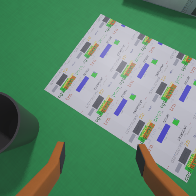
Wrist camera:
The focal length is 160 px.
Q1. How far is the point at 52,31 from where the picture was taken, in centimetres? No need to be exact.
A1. Measured from the camera, the point at 52,31 is 34 cm away.

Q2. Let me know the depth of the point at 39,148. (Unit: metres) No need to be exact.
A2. The distance between the lens and the point at 39,148 is 0.28 m.

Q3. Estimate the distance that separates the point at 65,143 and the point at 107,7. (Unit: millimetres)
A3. From the point at 65,143 to the point at 107,7 it is 308 mm.

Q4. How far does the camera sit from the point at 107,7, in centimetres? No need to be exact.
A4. Relative to the camera, the point at 107,7 sits at a depth of 36 cm.

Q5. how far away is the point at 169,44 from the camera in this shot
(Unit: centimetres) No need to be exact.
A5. The camera is separated from the point at 169,44 by 33 cm.

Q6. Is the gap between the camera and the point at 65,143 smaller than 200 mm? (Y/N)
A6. N

